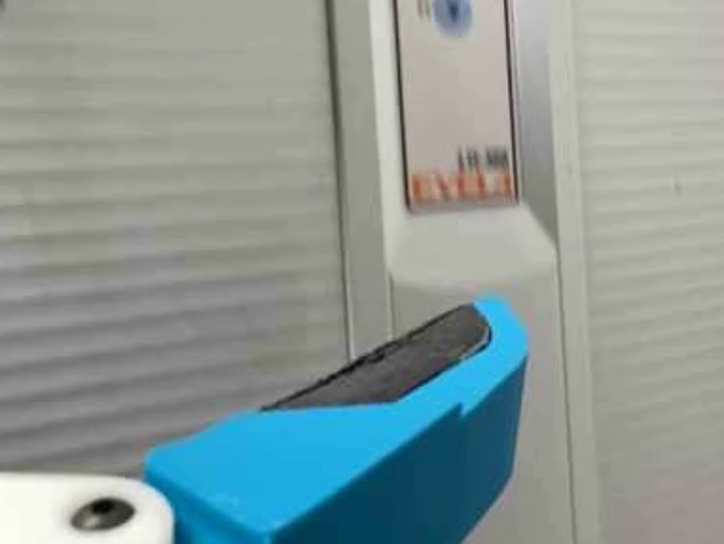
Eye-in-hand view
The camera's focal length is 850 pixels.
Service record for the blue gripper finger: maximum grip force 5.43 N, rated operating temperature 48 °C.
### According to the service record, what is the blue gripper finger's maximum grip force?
Its maximum grip force is 5.43 N.

### Please tell me the depth of the ribbed door at (105, 145) as seen from the camera. No need to be exact.
~0.16 meters

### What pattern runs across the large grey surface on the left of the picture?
Horizontal ridges

### I want the one farther from the camera, the point at (23, 190) or the point at (389, 175).
the point at (389, 175)

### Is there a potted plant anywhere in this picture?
No, there is no potted plant in view.

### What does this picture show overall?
A blue gripper finger with a dark pad is held in front of pale grey panels and an upright post bearing a label.

